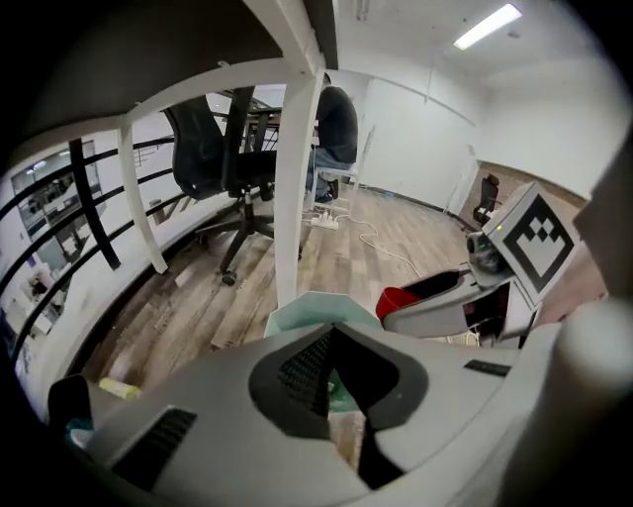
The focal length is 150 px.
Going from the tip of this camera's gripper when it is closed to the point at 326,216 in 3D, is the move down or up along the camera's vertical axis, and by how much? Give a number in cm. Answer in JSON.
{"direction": "up", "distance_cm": 31.4}

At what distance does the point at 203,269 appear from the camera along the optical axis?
0.599 m

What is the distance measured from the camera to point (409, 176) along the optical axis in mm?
2569

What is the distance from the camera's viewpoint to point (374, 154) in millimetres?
2460

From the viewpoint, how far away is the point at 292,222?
30.0cm

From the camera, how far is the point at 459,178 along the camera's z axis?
2.360 meters

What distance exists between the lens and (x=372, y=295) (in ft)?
2.233

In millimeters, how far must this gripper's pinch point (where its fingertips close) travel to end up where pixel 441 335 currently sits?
89

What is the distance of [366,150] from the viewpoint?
3.559ft

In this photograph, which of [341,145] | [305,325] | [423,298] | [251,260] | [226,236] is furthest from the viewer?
[341,145]

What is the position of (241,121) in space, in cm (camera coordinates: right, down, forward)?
(-25.0, -37.2, 31.6)

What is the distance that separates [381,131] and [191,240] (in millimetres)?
3125

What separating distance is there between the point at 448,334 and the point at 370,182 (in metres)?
3.088

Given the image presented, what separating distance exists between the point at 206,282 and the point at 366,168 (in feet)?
9.743

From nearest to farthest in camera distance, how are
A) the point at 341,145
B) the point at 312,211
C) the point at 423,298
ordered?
the point at 423,298 < the point at 341,145 < the point at 312,211

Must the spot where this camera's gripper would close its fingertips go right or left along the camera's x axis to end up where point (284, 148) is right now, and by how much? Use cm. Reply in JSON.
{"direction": "left", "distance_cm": 8.3}

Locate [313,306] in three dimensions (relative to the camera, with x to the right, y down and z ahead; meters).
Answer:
(-0.033, 0.128, 0.319)

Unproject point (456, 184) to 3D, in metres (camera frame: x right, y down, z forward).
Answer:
(2.733, -1.382, 2.440)

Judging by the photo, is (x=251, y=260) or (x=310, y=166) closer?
(x=251, y=260)

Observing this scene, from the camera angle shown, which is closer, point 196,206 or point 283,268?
point 283,268

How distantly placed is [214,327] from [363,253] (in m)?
0.865

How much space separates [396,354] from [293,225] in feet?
0.933

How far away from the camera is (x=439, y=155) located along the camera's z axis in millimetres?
2229

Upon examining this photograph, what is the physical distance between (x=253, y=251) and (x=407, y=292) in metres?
0.802

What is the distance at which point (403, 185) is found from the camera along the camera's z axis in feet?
8.806

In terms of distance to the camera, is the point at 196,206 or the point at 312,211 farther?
the point at 312,211

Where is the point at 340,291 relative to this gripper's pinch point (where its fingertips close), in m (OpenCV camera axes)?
(0.051, 0.141, 0.560)
